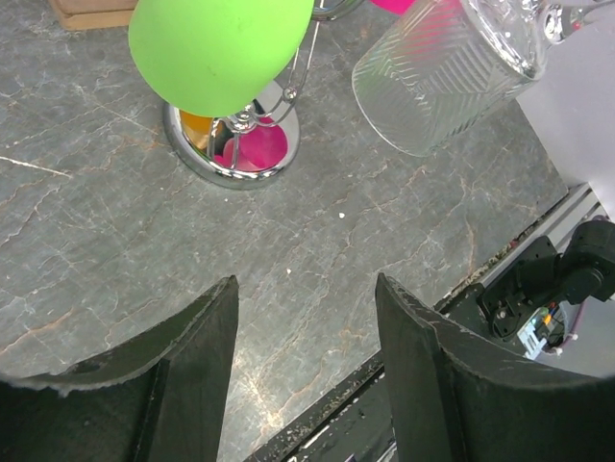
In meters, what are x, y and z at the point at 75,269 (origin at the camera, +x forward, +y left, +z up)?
(0.346, 0.192, -0.032)

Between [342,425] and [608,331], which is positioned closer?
[342,425]

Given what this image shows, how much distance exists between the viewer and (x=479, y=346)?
8.5cm

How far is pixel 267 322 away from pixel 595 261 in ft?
1.207

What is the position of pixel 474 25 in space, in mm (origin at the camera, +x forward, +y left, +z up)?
(172, -69, 85)

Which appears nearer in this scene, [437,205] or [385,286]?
[385,286]

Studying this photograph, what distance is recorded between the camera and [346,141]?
20.48 inches

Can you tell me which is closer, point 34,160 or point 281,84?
point 34,160

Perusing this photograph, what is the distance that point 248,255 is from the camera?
1.370 ft

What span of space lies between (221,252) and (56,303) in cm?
14.3

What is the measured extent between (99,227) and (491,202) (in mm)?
521

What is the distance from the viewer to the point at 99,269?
354mm

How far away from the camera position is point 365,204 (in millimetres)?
505

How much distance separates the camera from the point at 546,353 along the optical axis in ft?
1.868

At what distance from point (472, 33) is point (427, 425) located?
159 mm

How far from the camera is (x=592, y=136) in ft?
2.351

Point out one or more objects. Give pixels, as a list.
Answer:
- ribbed clear glass [443, 71]

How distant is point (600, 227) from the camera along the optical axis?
494 millimetres
